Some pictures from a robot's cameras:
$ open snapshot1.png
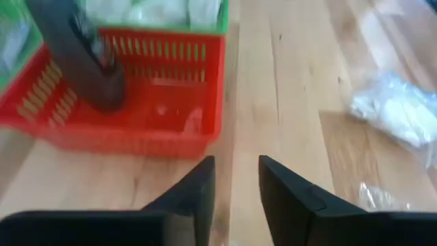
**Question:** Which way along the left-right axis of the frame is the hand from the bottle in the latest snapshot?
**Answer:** right

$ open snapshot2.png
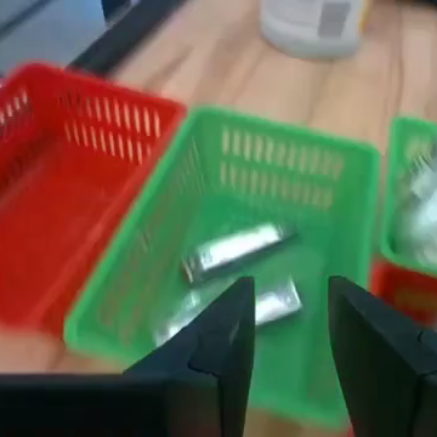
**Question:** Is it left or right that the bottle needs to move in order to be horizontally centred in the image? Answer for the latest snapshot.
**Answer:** left

